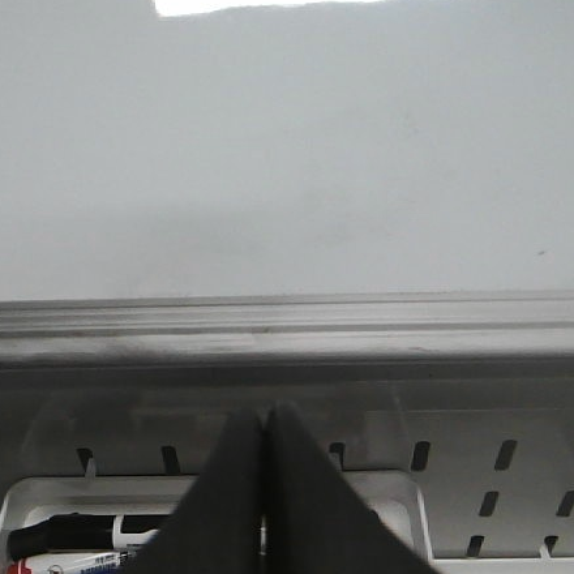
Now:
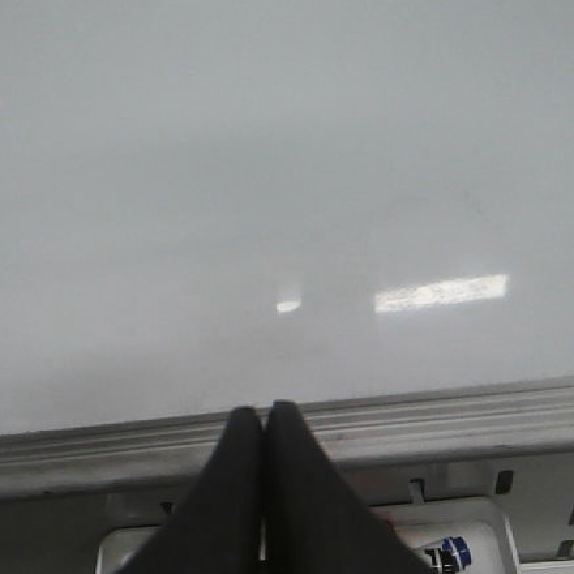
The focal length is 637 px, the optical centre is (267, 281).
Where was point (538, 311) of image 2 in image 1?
[461, 229]
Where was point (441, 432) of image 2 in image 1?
[362, 332]
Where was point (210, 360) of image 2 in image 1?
[149, 249]
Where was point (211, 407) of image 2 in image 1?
[145, 293]
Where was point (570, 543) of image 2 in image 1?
[480, 539]
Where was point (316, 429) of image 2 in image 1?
[245, 322]
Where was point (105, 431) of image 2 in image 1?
[33, 307]
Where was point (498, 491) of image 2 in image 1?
[414, 467]
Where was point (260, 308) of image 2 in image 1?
[203, 204]
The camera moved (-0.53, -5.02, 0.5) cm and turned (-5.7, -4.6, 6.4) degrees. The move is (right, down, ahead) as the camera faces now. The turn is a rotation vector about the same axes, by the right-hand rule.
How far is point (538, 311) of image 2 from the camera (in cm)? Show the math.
Match in image 1: (461, 229)
Lens distortion: small
With the camera's turn undone = (461, 229) rotated by (5.7, 4.6, -6.4) degrees = (511, 137)
Shift in y = 137 - 311 = -174 px
Pixels from centre = 137 - 281 = -144 px
Depth = (focal length * move down - pixels from centre * move ahead) / shift = (637 * (-5.02) - (-144) * 0.5) / (-174) = (-3197.74 - (-72)) / (-174) = -3125.74 / (-174) = 18.0 cm
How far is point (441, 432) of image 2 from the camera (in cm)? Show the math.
Match in image 1: (362, 332)
Lens distortion: small
With the camera's turn undone = (362, 332) rotated by (5.7, 4.6, -6.4) degrees = (416, 255)
Shift in y = 255 - 432 = -177 px
Pixels from centre = 255 - 281 = -26 px
Depth = (focal length * move down - pixels from centre * move ahead) / shift = (637 * (-5.02) - (-26) * 0.5) / (-177) = (-3197.74 - (-13)) / (-177) = -3184.74 / (-177) = 18.0 cm
